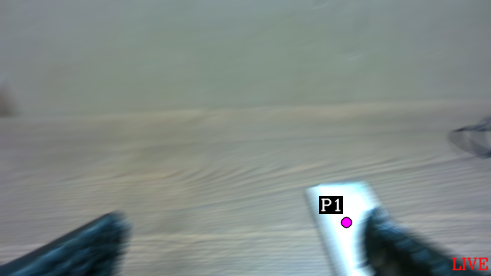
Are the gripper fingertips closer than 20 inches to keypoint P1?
yes
